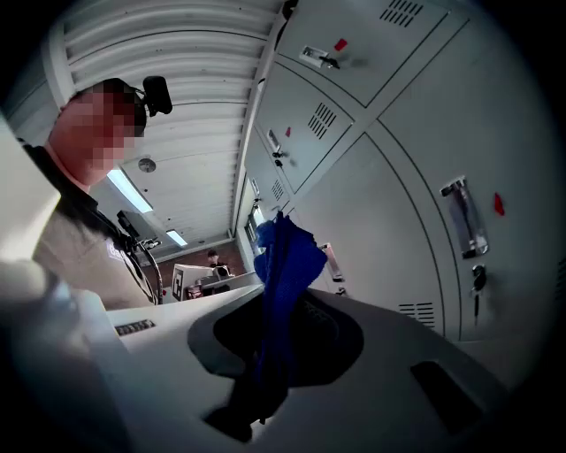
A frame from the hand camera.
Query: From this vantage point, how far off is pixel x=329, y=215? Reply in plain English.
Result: The distance from the camera to pixel x=329, y=215 is 31.6 centimetres.
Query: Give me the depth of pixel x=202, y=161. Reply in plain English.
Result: The estimated depth of pixel x=202, y=161 from the camera is 171.1 centimetres.
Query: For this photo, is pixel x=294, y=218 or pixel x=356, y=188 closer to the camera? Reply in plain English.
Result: Comparing pixel x=294, y=218 and pixel x=356, y=188, the smaller distance from the camera belongs to pixel x=356, y=188.
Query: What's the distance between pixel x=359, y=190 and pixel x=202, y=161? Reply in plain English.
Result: The segment joining pixel x=359, y=190 and pixel x=202, y=161 has a length of 216.9 centimetres.
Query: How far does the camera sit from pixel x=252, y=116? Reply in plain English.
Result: The camera sees pixel x=252, y=116 at a depth of 127.8 centimetres.
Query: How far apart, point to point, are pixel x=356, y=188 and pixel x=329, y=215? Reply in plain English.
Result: Straight-line distance, pixel x=356, y=188 to pixel x=329, y=215: 9.8 centimetres.
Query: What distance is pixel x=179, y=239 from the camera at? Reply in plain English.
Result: From the lens, pixel x=179, y=239 is about 330.5 centimetres away.
